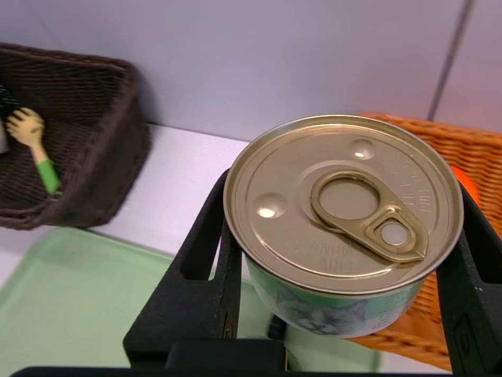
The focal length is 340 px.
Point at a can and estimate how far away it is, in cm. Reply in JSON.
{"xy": [344, 198], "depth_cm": 10.4}
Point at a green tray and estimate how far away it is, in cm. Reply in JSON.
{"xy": [59, 316], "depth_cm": 33.8}
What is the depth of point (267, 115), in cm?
37.7
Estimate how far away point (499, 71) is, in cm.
25.7
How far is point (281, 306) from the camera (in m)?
0.102
